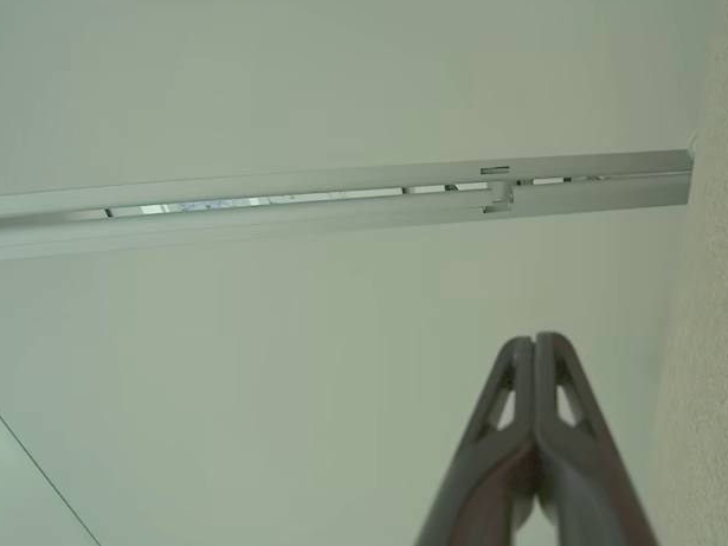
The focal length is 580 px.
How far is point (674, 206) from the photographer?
677mm

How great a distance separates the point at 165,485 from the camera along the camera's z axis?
3.426ft

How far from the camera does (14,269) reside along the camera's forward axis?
2.727 ft

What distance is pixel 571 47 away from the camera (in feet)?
2.016

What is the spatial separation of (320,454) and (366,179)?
18.98 inches

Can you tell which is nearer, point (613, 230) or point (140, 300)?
point (613, 230)

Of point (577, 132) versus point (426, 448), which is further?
point (426, 448)

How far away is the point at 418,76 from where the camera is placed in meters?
0.659

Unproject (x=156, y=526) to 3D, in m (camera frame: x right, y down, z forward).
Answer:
(-0.357, 0.447, 1.112)

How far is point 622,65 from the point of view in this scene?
614mm

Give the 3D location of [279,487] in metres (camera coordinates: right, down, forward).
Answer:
(-0.139, 0.363, 1.031)

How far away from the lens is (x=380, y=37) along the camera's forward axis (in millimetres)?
645

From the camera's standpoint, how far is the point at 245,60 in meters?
0.673

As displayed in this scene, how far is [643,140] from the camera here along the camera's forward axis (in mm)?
655

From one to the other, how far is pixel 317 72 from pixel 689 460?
53.7cm

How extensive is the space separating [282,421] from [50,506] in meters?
0.462

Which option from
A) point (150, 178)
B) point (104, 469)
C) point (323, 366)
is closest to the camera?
point (150, 178)

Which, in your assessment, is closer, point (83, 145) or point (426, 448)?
point (83, 145)

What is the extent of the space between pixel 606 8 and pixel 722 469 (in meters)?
0.493

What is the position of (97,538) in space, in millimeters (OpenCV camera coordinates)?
(-467, 476, 1148)

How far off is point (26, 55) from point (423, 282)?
48.3 centimetres

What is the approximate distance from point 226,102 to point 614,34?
428 mm

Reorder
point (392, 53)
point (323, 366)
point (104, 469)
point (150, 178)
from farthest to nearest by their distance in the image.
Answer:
point (104, 469), point (323, 366), point (150, 178), point (392, 53)
